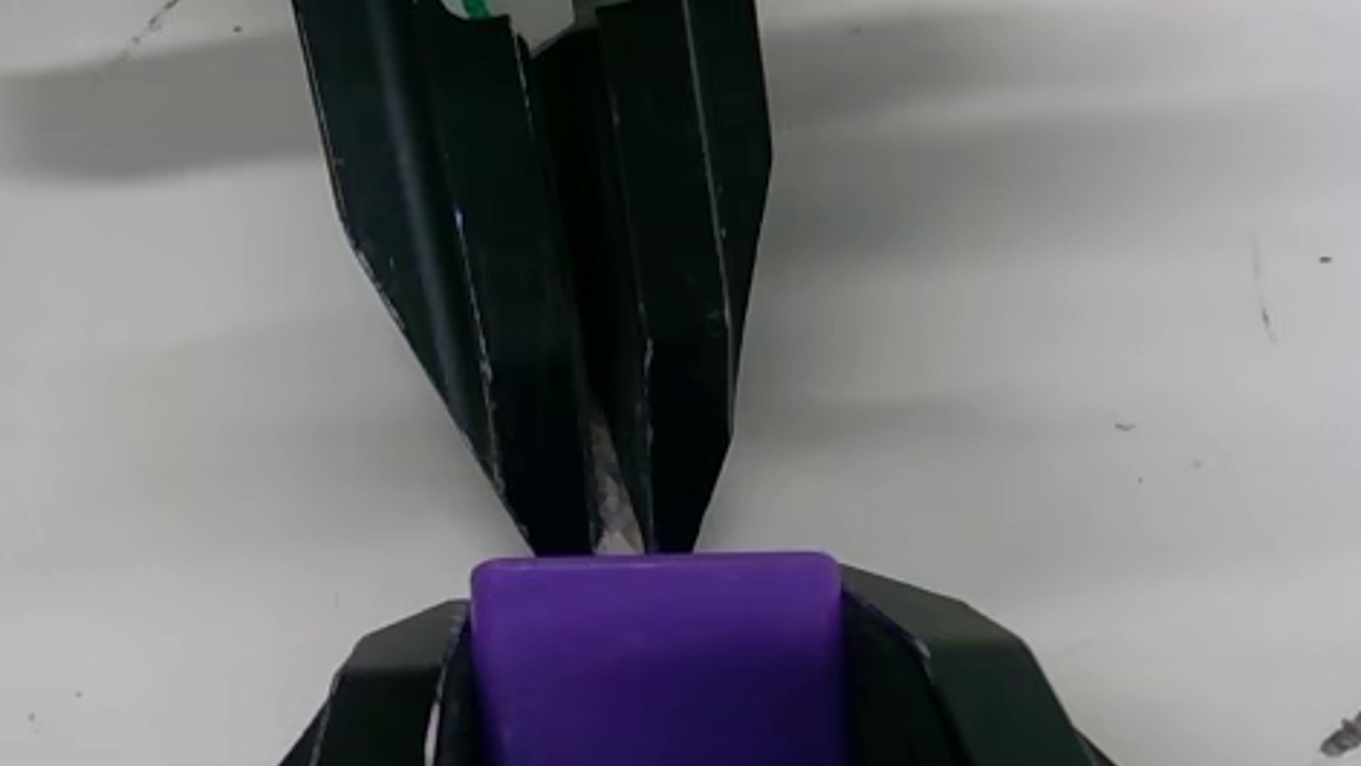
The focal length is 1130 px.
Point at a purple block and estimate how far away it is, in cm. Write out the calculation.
Location: (663, 692)
Edges: (483, 751), (844, 744)
Size in pixels = sqrt((844 - 483)^2 + (751 - 744)^2) = 361 px
Physical size ≈ 2.6 cm
Depth = focal length * physical size / size in pixels = 1130 * 2.6 / 361 = 8.1 cm
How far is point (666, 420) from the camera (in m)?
0.09
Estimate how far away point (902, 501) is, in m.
0.11
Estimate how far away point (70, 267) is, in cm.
12.3
